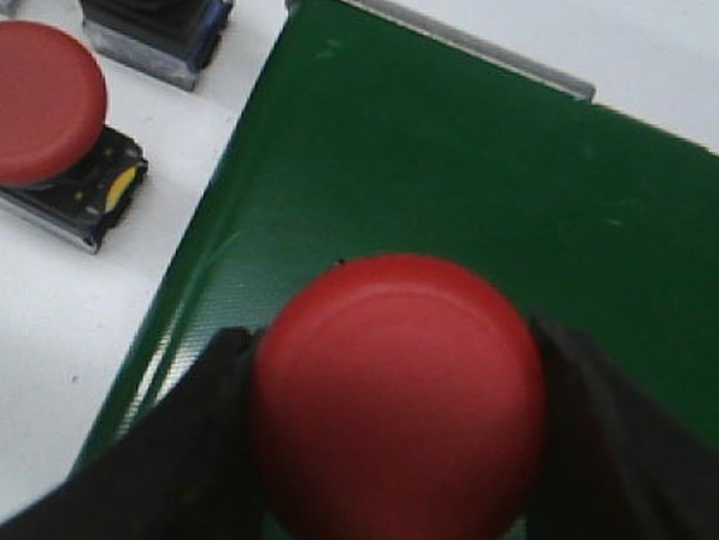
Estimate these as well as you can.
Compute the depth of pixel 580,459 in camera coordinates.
0.100 m

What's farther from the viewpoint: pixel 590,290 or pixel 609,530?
pixel 590,290

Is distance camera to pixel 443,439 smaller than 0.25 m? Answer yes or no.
yes

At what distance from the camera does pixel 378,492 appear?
0.106 m

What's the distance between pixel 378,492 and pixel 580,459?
0.024 m

